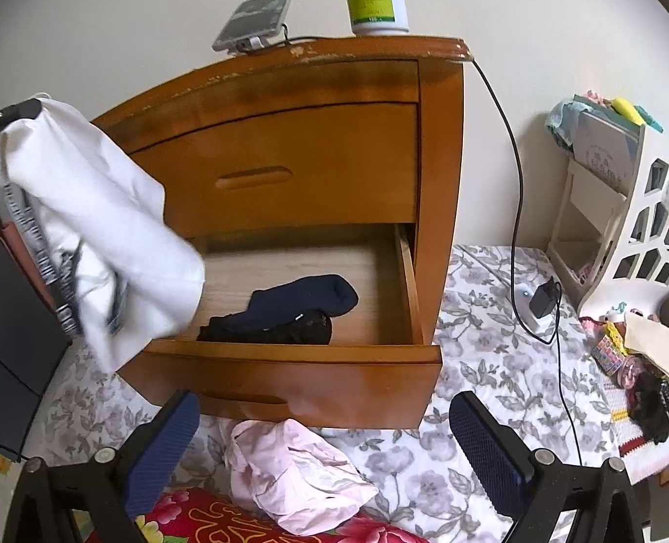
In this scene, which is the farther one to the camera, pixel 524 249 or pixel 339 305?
pixel 524 249

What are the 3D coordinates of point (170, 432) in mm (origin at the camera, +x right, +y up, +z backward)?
(-54, -52, -78)

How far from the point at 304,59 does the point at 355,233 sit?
1.056 ft

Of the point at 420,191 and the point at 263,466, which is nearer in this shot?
the point at 263,466

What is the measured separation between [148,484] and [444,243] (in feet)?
1.229

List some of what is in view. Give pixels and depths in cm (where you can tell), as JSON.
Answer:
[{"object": "pink cloth", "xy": [297, 477], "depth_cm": 25.6}, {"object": "white underwear", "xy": [110, 232]}, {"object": "black garment", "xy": [272, 333], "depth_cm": 35.0}, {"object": "wooden nightstand", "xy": [317, 164], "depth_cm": 32.3}, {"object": "dark blue garment", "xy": [312, 296], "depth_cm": 38.5}, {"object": "open drawer", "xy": [297, 364], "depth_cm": 23.1}]

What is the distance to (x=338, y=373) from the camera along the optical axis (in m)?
0.235

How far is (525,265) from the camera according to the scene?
669 mm

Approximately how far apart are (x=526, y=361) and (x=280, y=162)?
53.7 cm

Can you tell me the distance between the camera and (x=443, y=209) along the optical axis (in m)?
0.334

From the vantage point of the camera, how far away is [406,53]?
0.212 meters

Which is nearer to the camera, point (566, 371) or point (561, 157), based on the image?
point (566, 371)

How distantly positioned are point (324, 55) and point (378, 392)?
306 millimetres

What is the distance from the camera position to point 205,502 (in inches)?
9.36

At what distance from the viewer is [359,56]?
0.727 ft

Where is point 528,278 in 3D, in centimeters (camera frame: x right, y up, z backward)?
(48.1, -0.4, -63.6)

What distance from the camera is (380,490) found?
13.50 inches

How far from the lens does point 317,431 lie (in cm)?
42.5
